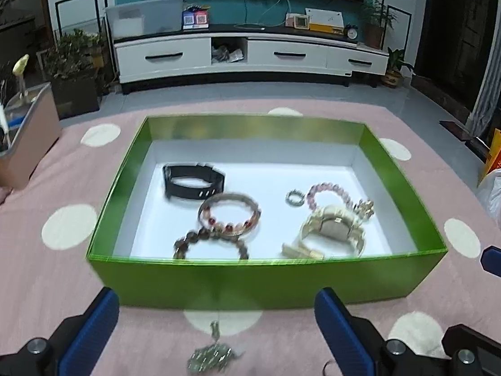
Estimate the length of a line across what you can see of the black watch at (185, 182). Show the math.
True span ≈ 6.4 cm
Opposite edges: (164, 182), (224, 182)
Span in pixels = 224 − 164 = 60 px
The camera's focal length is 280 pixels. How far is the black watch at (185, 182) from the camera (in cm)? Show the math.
Depth = focal length × true span / span in pixels = 280 × 6.4 / 60 = 29.9 cm
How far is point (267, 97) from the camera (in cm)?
160.5
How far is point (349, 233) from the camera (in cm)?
24.6
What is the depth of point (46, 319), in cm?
20.8
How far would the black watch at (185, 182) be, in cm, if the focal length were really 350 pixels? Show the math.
Depth = focal length × true span / span in pixels = 350 × 6.4 / 60 = 37.3 cm
